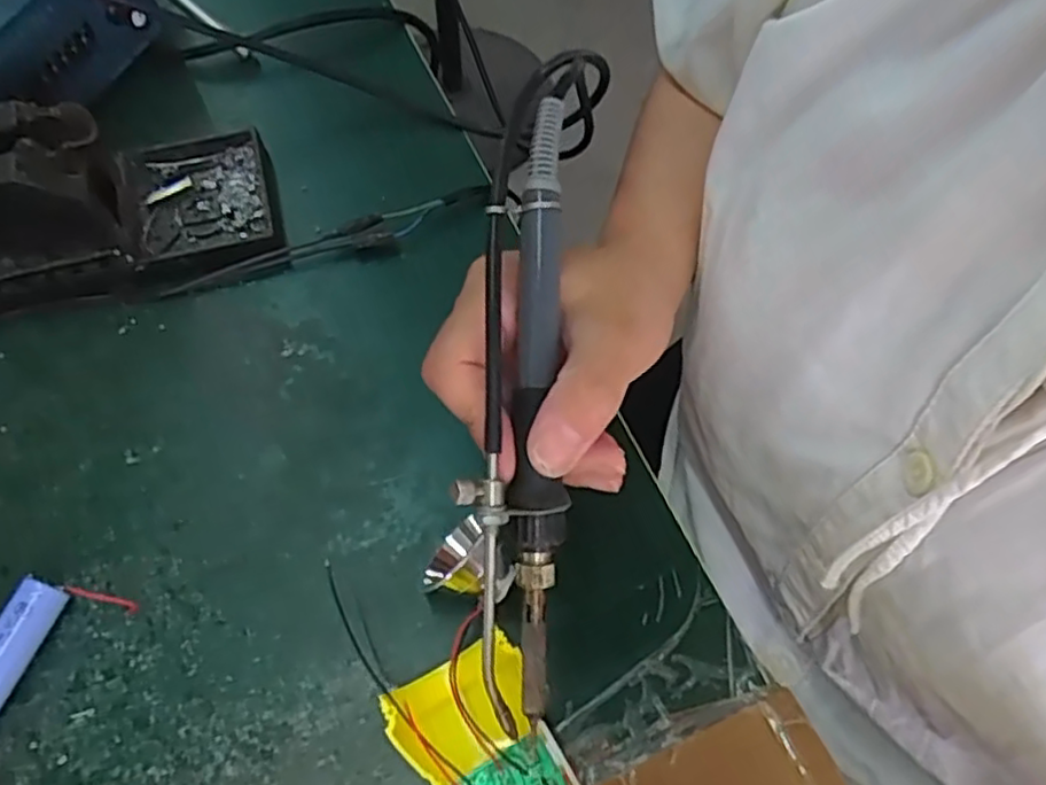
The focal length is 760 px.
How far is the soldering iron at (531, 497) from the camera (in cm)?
25.7
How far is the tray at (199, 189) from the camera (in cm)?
39.0
